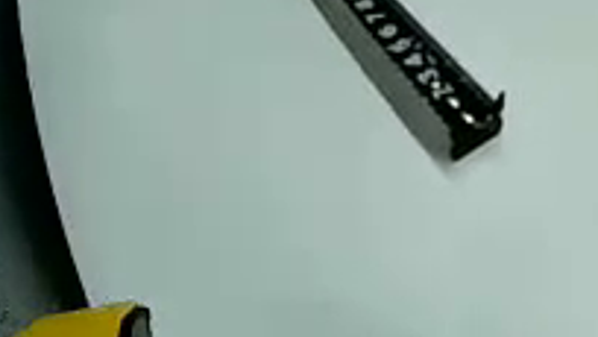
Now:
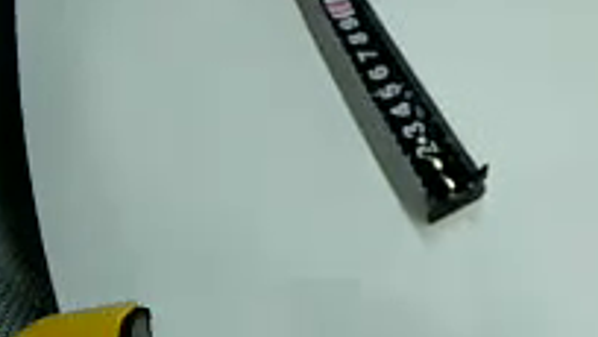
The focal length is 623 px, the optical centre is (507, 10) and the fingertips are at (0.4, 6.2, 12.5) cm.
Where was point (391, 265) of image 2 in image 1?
[410, 214]
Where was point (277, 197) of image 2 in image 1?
[296, 153]
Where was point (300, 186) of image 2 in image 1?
[319, 140]
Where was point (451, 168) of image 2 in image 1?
[468, 104]
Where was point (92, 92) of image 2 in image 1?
[101, 74]
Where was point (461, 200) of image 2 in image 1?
[484, 133]
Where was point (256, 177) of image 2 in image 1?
[274, 136]
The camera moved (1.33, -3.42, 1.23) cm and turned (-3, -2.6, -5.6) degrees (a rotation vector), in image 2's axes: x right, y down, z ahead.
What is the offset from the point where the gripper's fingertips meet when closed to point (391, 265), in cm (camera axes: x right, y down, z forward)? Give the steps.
Match in image 1: (410, 214)
Lens distortion: too large to triangulate
Depth by eye ≈ 20.5 cm
Right of the camera ≈ -4.1 cm
Down from the camera ≈ 9.0 cm
Offset = (right, down, depth) − fingertips = (-4.1, 9.0, 20.5) − (0.4, 6.2, 12.5) = (-4.5, 2.8, 8.0) cm
Is that point where the fingertips would close? no
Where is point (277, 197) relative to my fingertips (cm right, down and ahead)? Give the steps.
Match in image 1: (296, 153)
Lens distortion: too large to triangulate
Depth by eye ≈ 21.5 cm
Right of the camera ≈ -8.7 cm
Down from the camera ≈ 7.0 cm
Offset = (right, down, depth) − fingertips = (-8.7, 7.0, 21.5) − (0.4, 6.2, 12.5) = (-9.1, 0.8, 9.0) cm
Is that point where the fingertips would close? no
